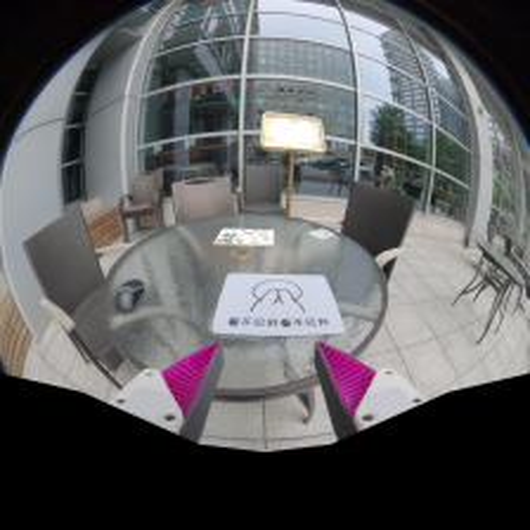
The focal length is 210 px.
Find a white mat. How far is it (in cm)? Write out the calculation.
Pixel: (280, 294)
Edges: (219, 304), (337, 307)
Apparent span = √((337 - 219)² + (307 - 304)²) = 118 px
True span ≈ 26.7 cm
Distance from the camera = focal length × true span / apparent span = 210 × 26.7 / 118 = 47.5 cm
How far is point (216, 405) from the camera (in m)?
0.863
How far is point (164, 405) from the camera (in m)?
0.067
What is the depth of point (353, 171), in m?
2.792
